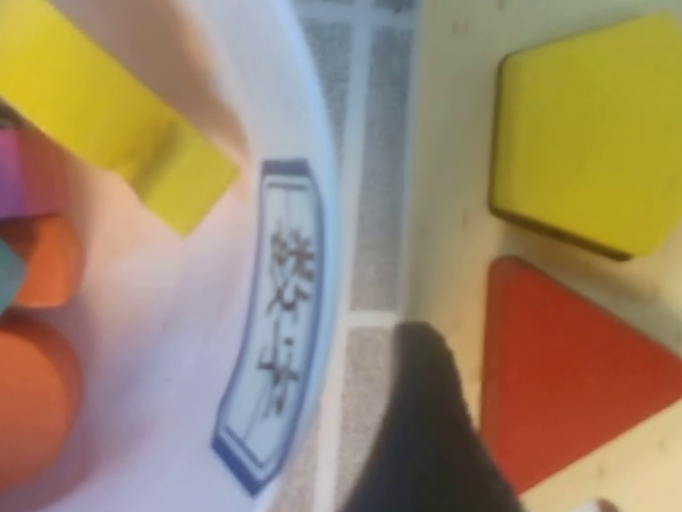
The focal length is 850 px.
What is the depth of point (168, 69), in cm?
12.4
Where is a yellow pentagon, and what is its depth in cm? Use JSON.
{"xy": [603, 133], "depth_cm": 12.8}
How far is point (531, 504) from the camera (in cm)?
14.1
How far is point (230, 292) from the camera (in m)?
0.130
